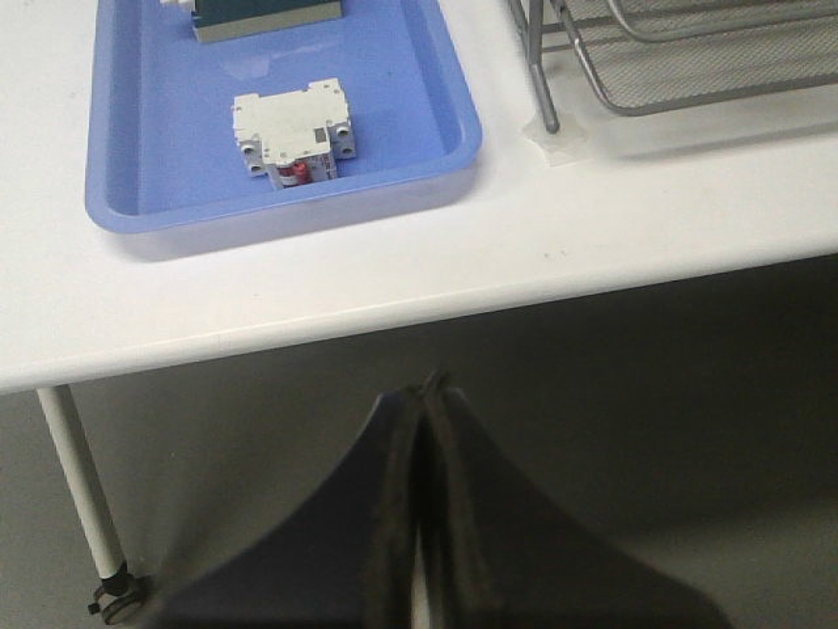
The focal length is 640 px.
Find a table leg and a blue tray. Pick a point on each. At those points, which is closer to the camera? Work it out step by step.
Table leg: at (121, 595), depth ≈ 103.8 cm
Blue tray: at (164, 163), depth ≈ 45.9 cm
Comparison: 45.9 < 103.8
Closer: blue tray
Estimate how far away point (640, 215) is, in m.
0.422
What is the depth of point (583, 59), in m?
0.409
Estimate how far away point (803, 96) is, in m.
0.463
